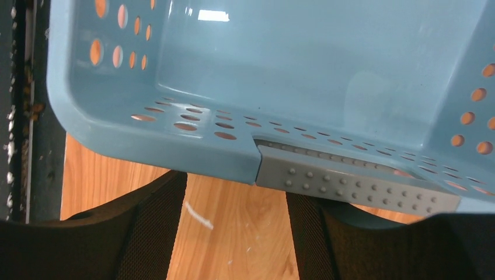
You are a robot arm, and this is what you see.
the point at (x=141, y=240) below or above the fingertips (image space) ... below
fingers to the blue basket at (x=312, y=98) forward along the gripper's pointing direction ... 5.6 centimetres
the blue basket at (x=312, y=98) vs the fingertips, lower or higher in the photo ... higher
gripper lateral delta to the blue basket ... 5.3 centimetres to the right
